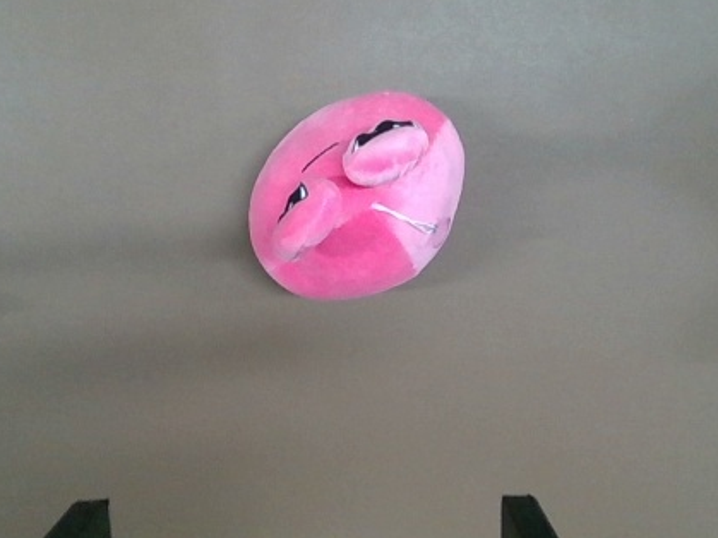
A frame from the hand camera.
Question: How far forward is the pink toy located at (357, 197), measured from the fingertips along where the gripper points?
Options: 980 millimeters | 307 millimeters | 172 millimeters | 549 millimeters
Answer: 307 millimeters

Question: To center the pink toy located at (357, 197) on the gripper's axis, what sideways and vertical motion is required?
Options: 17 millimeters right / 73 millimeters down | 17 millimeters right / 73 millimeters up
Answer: 17 millimeters right / 73 millimeters up

